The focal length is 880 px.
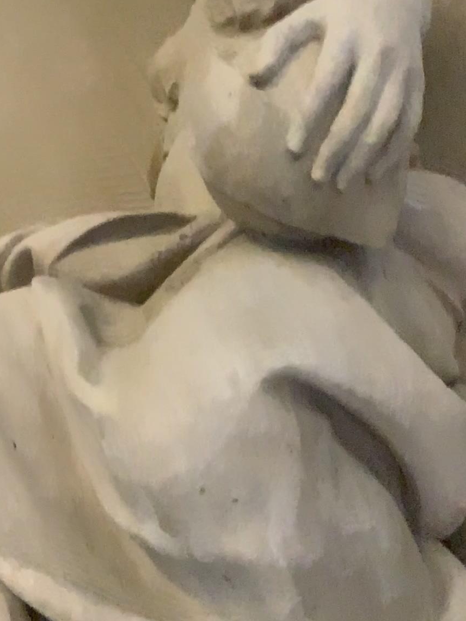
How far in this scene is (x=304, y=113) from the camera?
1202mm

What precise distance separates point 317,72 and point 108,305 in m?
0.56

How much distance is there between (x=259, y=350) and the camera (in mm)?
1136

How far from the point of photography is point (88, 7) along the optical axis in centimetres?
340

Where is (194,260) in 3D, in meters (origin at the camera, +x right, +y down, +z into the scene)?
(-0.06, -0.08, 1.43)

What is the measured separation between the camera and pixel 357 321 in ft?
4.20

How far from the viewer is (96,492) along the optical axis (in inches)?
50.3

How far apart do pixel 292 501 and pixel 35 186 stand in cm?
221

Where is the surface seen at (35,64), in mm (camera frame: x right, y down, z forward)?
(-753, -935, 3313)

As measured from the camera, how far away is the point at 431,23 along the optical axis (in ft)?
8.39

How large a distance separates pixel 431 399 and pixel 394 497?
0.18 m

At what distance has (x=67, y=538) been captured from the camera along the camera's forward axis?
49.2 inches

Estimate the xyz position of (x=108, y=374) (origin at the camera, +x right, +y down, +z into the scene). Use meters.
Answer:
(-0.17, 0.09, 1.22)

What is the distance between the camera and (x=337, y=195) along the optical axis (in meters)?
1.28

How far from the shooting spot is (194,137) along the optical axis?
1.35 meters

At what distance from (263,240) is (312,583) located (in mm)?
547
